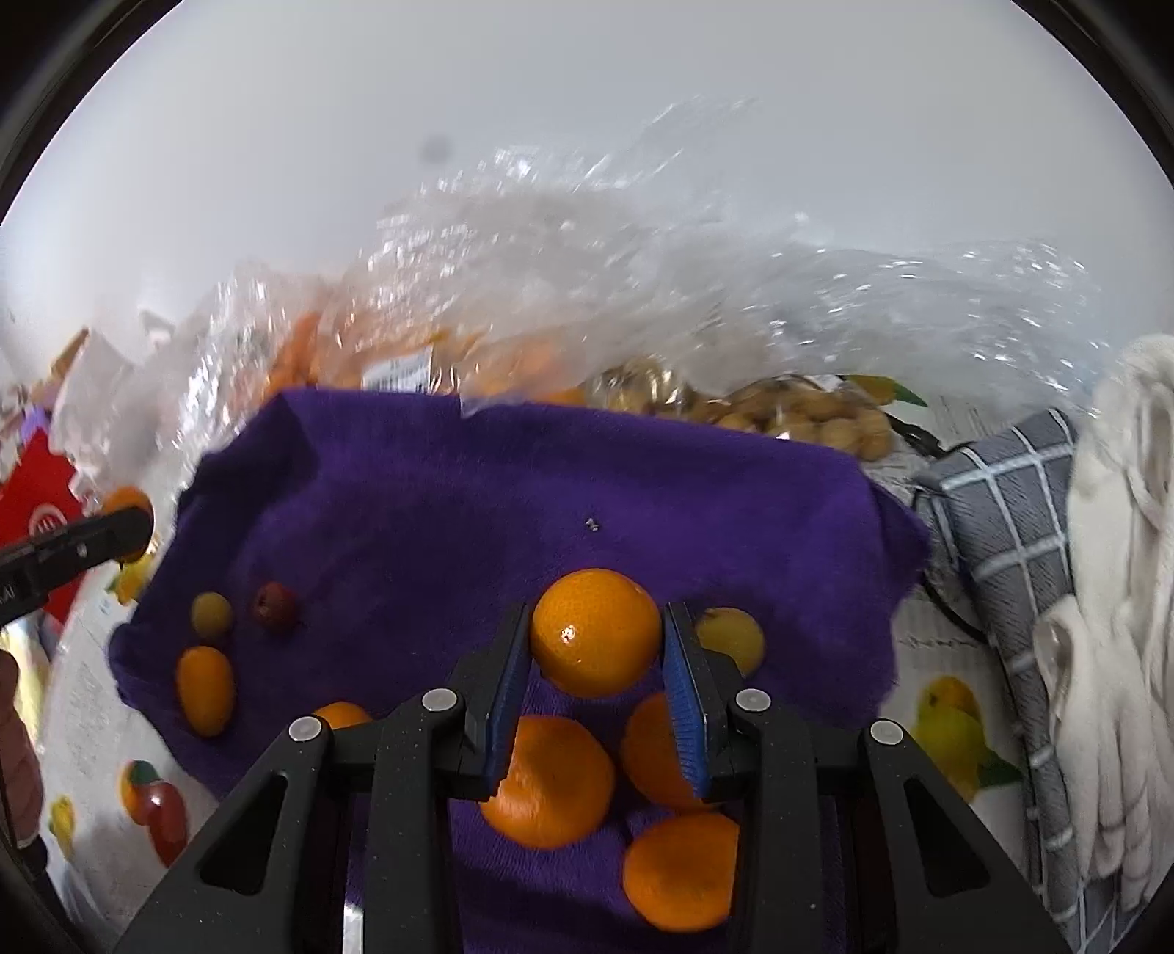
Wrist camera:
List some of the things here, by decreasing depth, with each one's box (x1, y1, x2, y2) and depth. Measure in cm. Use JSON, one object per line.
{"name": "clear plastic bag", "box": [318, 103, 1104, 412], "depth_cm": 21.5}
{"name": "bag of nuts", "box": [585, 358, 894, 462], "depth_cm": 20.1}
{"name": "purple cloth", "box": [110, 392, 927, 954], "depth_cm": 19.8}
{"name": "small red fruit", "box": [252, 582, 299, 633], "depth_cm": 15.9}
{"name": "small green-yellow fruit", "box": [696, 608, 765, 677], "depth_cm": 13.8}

